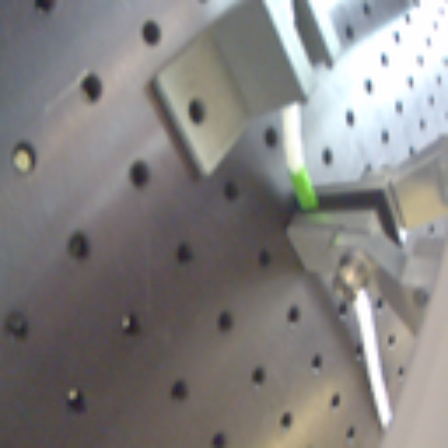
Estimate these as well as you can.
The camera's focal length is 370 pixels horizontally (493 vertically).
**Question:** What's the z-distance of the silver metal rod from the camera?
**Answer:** Around 166 millimeters

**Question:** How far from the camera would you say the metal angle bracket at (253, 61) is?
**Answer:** Around 116 millimeters

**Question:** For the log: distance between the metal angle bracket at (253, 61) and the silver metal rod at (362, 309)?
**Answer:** Around 103 millimeters

